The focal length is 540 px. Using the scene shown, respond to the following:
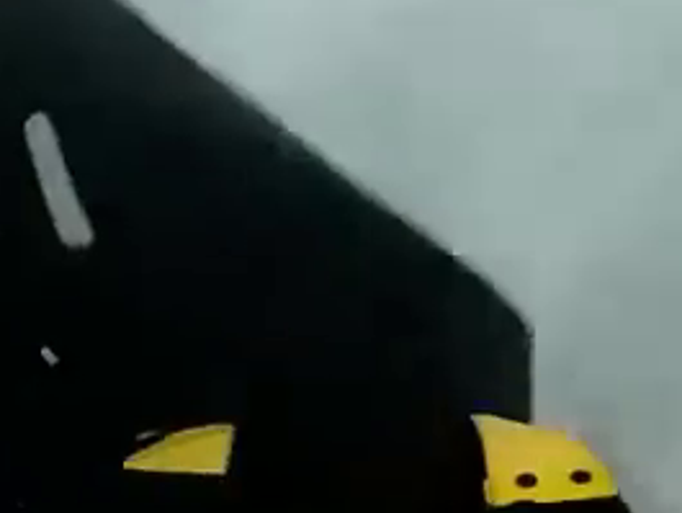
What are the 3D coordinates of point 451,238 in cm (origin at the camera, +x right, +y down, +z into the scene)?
(13.1, -2.0, 64.1)

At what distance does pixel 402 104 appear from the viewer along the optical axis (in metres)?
0.605

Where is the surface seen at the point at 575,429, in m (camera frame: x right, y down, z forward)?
(0.316, 0.248, 0.679)

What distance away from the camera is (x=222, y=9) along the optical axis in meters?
0.635

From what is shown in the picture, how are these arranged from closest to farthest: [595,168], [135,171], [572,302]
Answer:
[135,171], [595,168], [572,302]

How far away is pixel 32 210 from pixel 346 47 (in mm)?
426

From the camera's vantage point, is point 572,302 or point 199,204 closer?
point 199,204

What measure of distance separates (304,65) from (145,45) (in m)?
0.196

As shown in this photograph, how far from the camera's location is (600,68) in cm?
51.6

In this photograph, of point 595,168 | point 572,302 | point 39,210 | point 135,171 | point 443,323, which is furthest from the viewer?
point 572,302

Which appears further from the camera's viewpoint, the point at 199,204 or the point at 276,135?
the point at 276,135

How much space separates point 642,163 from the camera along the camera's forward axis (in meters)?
0.534

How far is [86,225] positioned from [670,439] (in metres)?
0.743

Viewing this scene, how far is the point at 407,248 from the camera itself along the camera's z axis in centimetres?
58.0

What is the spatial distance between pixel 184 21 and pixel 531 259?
1.770ft

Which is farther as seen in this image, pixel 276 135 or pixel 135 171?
pixel 276 135

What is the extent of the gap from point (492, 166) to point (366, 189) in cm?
15.0

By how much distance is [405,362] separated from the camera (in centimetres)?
41.0

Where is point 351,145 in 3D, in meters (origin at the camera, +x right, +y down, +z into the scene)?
(0.012, -0.132, 0.643)

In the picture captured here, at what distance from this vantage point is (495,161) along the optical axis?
0.591 m

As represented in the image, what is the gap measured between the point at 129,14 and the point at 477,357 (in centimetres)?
58.4

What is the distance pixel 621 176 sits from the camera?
54.8 centimetres

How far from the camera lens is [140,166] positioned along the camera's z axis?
1.308ft
